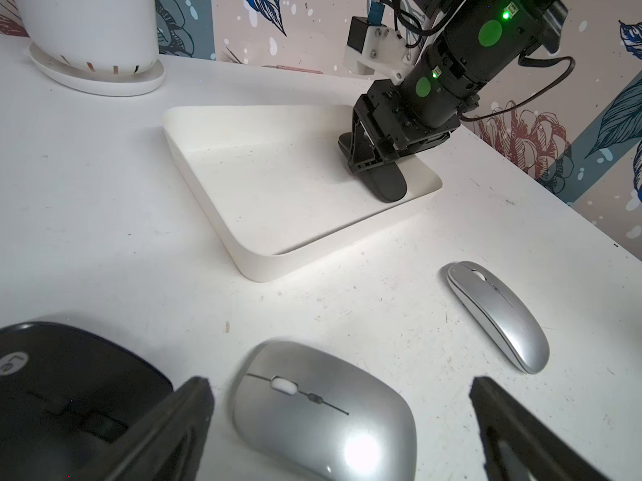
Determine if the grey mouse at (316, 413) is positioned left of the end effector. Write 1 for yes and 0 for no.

1

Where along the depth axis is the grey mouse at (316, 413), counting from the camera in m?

Approximately 0.147 m.

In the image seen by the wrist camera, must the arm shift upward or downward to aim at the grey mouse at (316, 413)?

Down.

